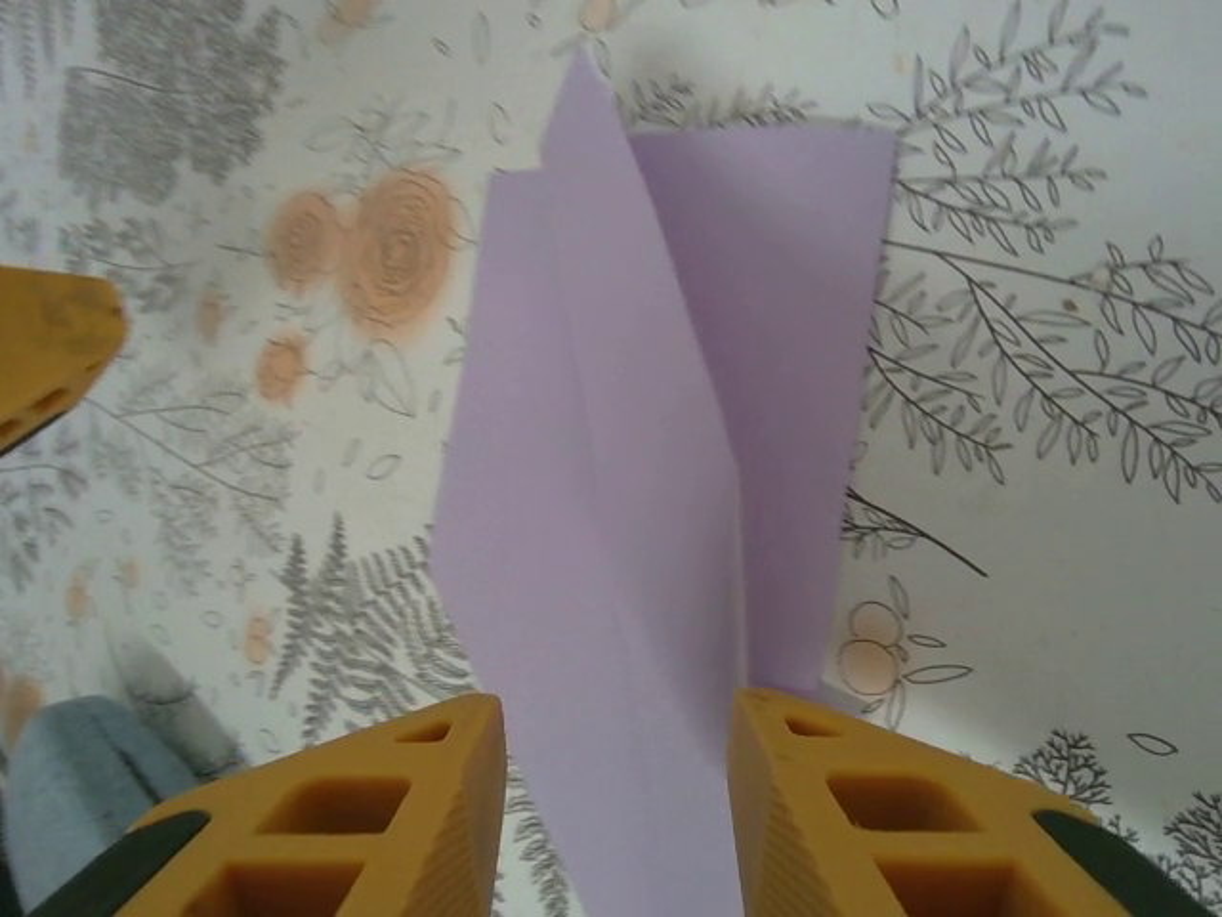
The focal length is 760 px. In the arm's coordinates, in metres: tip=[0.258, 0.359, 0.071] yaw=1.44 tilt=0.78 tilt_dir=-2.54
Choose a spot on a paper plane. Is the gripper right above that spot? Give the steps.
Paper plane: pixel (631, 440)
Spot straight below the gripper: (781, 662)
Offset right in the image ≈ -0.027 m
Offset up in the image ≈ 0.042 m
Image right, in the arm's axes = (cos(yaw), sin(yaw)) = (cos(1.44), sin(1.44)) = (0.130, 0.991)
Image up, in the arm's axes = (-sin(yaw), cos(yaw)) = (-0.991, 0.130)
Move = offset right × image right + offset up × image up = -0.027 × (0.130, 0.991) + 0.042 × (-0.991, 0.130) = (-0.045, -0.021) m
Goal = tip + move = (0.258, 0.359) + (-0.045, -0.021) = (0.213, 0.338) m
Length of the move = √((-0.045)² + (-0.021)²) = 0.050 m
Lined up (within 0.02 m)? 0.050 ≥ 0.02, so no
